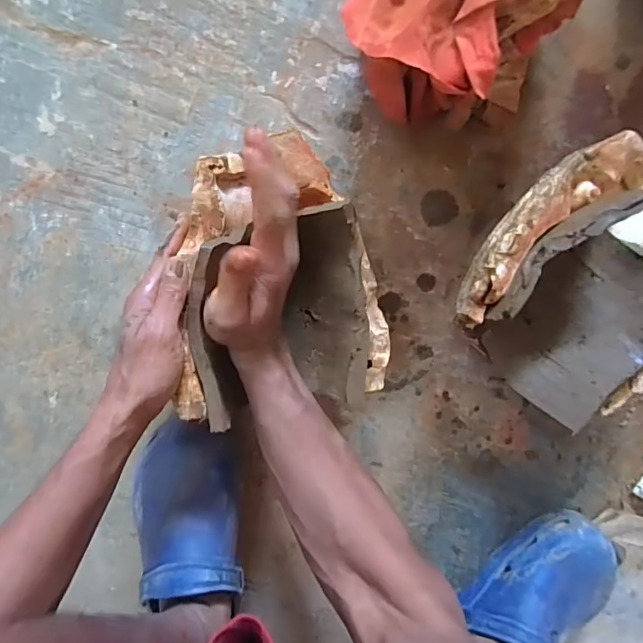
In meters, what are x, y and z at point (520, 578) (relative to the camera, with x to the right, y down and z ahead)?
(0.203, 0.266, 0.530)

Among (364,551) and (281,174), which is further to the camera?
(364,551)

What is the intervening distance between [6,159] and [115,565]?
461 millimetres

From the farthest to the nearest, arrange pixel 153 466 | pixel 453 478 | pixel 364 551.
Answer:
pixel 453 478 → pixel 153 466 → pixel 364 551

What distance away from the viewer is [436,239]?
0.476 m

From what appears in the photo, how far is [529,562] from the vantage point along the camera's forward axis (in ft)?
1.755

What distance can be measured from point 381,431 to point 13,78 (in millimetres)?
514

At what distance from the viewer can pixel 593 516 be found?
57.9 centimetres

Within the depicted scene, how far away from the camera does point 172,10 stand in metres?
0.381

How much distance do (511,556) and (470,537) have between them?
42mm

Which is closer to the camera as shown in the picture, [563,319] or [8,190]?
[8,190]

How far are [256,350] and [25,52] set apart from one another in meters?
0.354

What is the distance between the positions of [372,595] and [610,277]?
0.348m

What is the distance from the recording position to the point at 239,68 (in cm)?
40.6

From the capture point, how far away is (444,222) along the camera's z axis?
47.2 centimetres

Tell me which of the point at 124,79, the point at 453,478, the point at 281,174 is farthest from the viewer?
the point at 453,478

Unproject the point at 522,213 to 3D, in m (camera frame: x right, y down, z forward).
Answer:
(0.166, -0.092, 0.395)

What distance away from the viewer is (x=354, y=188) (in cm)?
45.1

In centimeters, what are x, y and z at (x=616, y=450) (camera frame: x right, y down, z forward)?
(32.5, 14.0, 56.6)

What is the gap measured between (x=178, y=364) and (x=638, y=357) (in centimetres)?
38.8

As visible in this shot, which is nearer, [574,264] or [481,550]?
[574,264]

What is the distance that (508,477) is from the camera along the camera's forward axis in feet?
1.818

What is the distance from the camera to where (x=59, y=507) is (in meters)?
0.299
